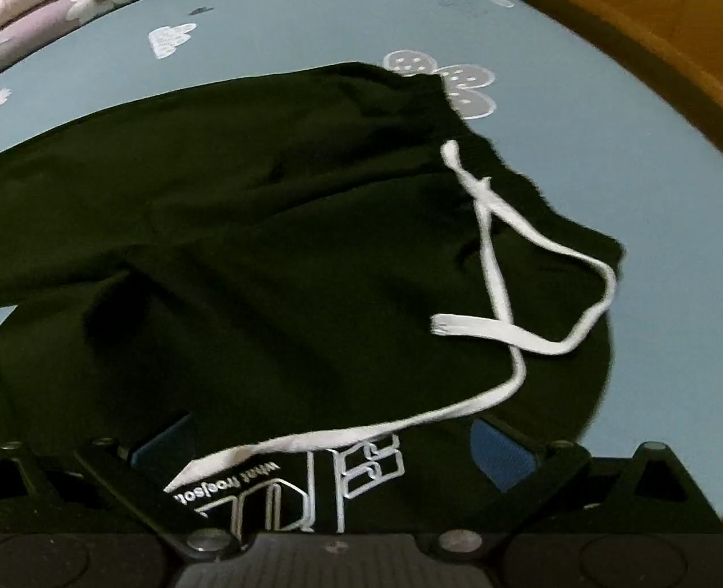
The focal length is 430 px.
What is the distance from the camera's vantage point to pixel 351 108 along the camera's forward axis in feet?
1.06

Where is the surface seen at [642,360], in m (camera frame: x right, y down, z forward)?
(0.180, 0.039, 0.227)

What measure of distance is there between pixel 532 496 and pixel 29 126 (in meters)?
0.63

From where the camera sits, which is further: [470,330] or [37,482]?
[470,330]

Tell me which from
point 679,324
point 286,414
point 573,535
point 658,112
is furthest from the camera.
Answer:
point 658,112

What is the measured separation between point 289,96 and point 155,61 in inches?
9.71

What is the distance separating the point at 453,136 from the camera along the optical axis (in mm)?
300

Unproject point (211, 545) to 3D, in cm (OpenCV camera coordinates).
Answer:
(-2.2, 3.6, 5.1)

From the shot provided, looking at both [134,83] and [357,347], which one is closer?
[357,347]

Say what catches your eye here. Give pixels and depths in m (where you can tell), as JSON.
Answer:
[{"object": "white drawstring", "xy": [494, 246], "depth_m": 0.237}, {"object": "white printed logo", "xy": [328, 486]}]

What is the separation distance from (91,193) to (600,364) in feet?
1.30

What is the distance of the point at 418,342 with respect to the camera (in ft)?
0.73

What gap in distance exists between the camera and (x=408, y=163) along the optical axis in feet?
0.93

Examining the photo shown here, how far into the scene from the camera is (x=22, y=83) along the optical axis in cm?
49.8

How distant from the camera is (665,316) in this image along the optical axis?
24.0cm

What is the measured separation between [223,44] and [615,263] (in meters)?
0.49

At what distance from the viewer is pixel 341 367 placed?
0.706 ft

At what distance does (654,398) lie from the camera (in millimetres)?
214
